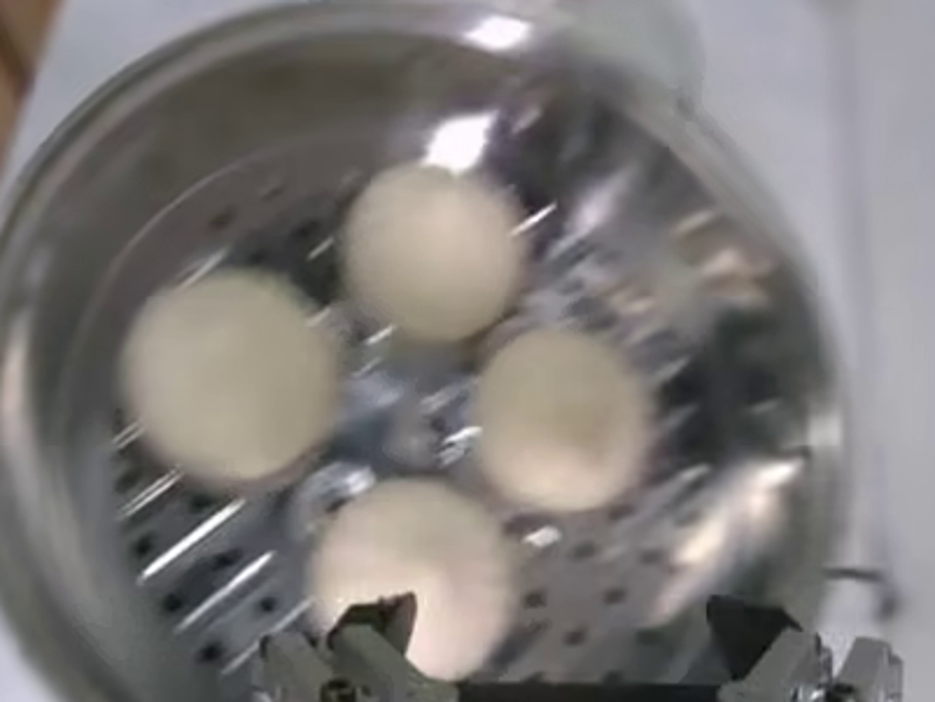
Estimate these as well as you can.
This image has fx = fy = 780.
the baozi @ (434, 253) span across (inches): 3.0
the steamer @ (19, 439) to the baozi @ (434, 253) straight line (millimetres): 159
